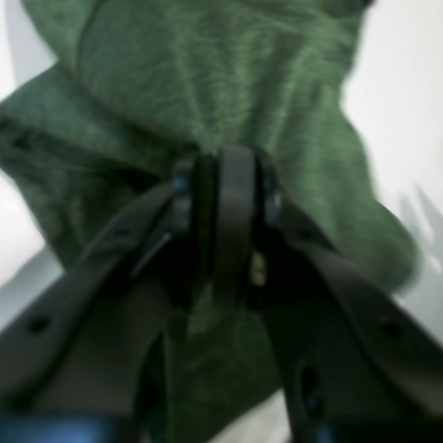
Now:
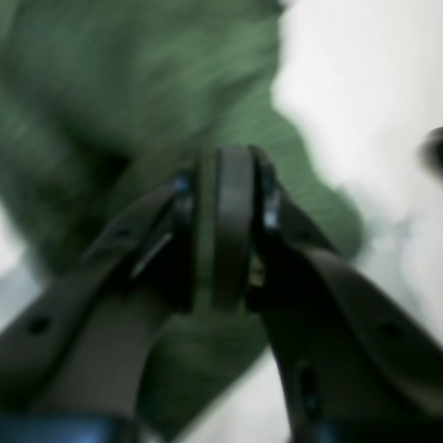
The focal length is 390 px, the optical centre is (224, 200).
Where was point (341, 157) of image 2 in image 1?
[398, 171]
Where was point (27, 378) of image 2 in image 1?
on the gripper
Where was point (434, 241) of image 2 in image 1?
out of view
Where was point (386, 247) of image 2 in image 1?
out of view
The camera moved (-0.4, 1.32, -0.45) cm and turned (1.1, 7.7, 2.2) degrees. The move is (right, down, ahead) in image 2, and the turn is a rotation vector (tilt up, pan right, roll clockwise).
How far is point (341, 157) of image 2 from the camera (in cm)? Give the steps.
In image 1: (398, 171)
Lens distortion: small
Without the rotation = (398, 171) rotated by (-1.1, -7.7, -2.2) degrees = (337, 174)
Disparity in y = 174 - 157 = 17 px
Pixels from centre = 174 - 200 = -26 px
Depth = (focal length * move down - pixels from centre * move ahead) / disparity = (390 * 1.32 - (-26) * (-0.45)) / 17 = (514.8 - 11.7) / 17 = 503.1 / 17 = 29.6 cm
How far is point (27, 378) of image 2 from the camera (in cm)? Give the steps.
In image 1: it moves with the camera, so can't triangulate
Depth ≈ 5.0 cm
